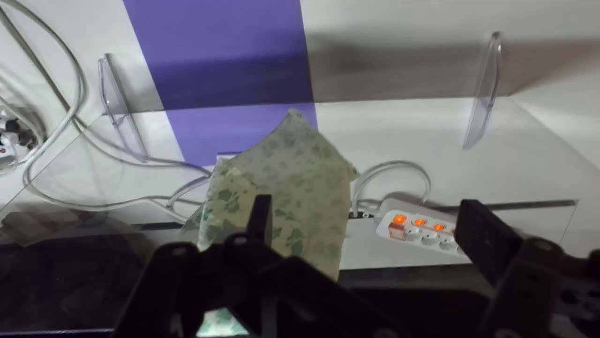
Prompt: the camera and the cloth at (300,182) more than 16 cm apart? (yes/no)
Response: Yes.

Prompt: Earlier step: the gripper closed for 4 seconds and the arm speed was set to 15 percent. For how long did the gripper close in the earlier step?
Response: It closed for 4 seconds.

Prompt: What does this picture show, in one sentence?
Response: A dark robot gripper is over a white surface where a patterned greenish cloth lies, with cables and other items around it.

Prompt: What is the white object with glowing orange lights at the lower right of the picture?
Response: It is a power strip with lit switches.

